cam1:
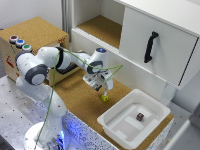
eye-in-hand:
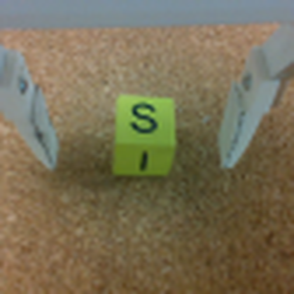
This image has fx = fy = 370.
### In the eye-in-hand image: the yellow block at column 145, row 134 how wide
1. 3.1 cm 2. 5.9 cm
1.

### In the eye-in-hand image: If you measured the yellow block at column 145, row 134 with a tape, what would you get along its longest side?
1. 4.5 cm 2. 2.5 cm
1.

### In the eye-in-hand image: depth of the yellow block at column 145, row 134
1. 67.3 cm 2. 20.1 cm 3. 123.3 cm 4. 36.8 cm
2.

